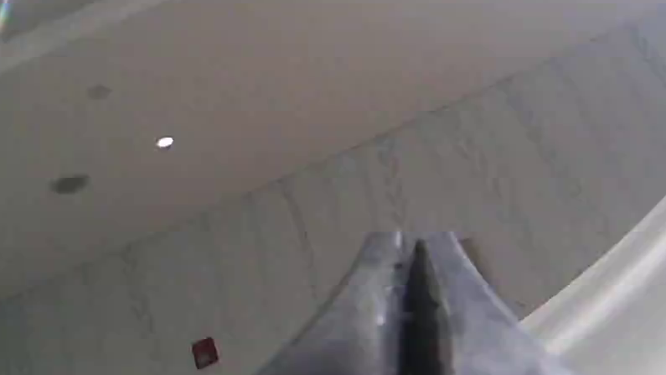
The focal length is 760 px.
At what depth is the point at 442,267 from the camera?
10.2cm

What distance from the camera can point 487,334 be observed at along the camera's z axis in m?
0.085

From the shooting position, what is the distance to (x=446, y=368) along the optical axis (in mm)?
79

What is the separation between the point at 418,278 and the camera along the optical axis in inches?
4.03

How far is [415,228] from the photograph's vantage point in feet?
11.500

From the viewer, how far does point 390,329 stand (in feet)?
0.299

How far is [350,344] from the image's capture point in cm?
8.4

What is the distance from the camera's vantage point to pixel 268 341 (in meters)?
3.663

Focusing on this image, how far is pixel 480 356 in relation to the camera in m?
0.080
